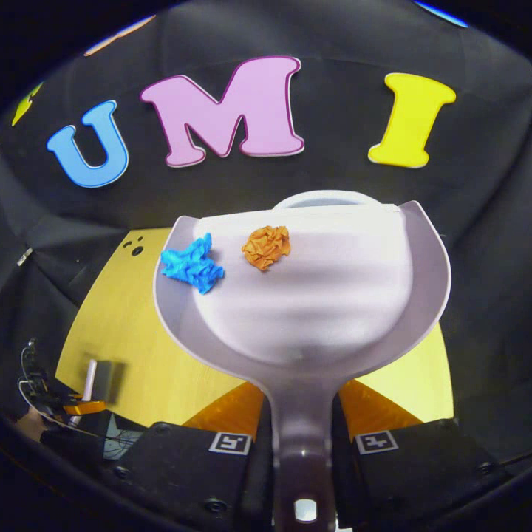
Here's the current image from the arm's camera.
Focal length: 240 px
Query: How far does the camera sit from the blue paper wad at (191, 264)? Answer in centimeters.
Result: Somewhere near 16.9 centimeters.
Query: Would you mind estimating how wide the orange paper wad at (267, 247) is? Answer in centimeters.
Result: It's about 4.2 centimeters across.
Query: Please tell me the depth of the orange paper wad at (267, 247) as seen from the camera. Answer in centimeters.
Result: Its depth is about 18.2 centimeters.
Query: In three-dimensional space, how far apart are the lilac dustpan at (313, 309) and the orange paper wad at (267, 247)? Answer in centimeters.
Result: My estimate is 6.6 centimeters.
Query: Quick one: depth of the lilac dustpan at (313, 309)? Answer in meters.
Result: Close to 0.164 meters.
